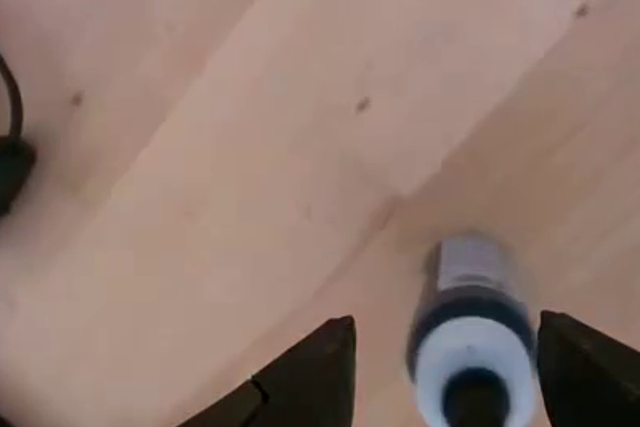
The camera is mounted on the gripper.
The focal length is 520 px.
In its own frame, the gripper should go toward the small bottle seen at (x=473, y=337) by 0.8 cm to the right and 0.6 cm down.
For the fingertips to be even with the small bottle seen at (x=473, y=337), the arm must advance 0.5 cm.
